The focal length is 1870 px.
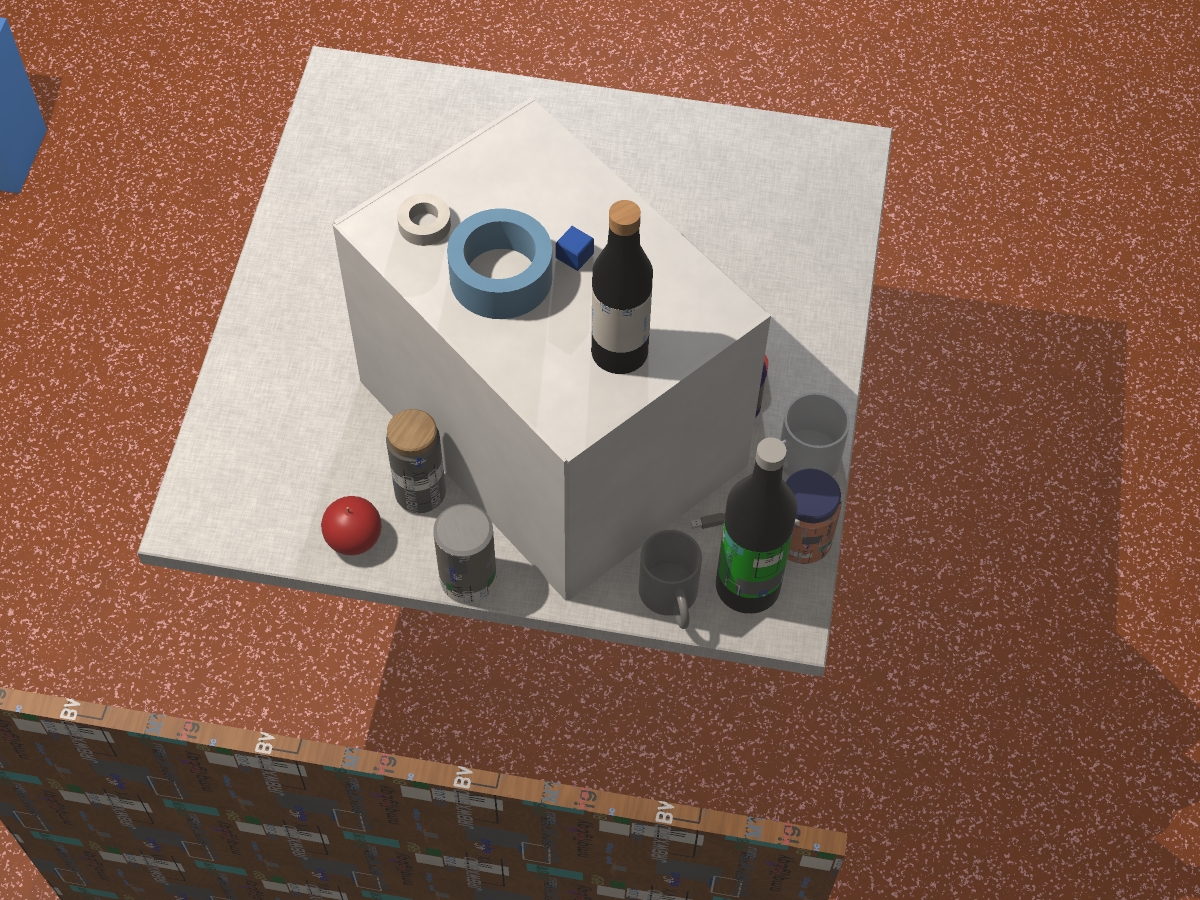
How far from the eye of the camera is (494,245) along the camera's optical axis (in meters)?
2.023

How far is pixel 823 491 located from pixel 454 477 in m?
0.441

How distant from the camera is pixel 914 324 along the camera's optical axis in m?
3.213

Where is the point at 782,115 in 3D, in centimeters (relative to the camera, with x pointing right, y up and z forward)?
(24.8, 45.4, 254.2)

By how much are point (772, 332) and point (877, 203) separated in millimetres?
255

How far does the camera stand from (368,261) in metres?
2.019

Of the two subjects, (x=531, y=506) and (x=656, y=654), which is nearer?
(x=531, y=506)

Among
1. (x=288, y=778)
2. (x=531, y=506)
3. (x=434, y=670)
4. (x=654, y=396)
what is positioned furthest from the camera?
(x=434, y=670)

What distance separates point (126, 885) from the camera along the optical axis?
204.0cm

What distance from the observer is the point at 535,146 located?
210.5 cm

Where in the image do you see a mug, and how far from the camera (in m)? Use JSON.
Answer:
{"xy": [814, 433], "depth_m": 2.275}

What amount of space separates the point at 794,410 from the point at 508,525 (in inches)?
14.47

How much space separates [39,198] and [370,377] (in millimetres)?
1336

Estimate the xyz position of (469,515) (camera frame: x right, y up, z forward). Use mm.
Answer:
(-145, -73, 2076)

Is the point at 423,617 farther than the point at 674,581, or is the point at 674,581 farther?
the point at 423,617

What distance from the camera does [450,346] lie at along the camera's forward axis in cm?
196.5

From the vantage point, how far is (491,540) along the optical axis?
6.792 feet

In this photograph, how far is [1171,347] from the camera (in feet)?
10.481
